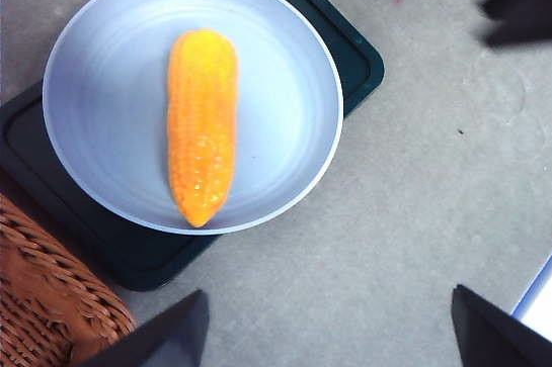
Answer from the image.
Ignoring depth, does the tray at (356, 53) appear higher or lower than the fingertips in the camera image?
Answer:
In the camera image, the tray at (356, 53) appears higher than the fingertips.
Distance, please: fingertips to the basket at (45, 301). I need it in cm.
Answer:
Roughly 22.1cm.
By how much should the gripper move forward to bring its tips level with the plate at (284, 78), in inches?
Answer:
About 10.6in, forward only.
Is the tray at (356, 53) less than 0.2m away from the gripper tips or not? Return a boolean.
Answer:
false
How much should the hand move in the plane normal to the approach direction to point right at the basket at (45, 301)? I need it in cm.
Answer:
You'd move 16.6cm to the left and 8.3cm down.
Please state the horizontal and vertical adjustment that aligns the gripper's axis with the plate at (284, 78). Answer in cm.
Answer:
Go 3.9cm to the left and 2.6cm up.
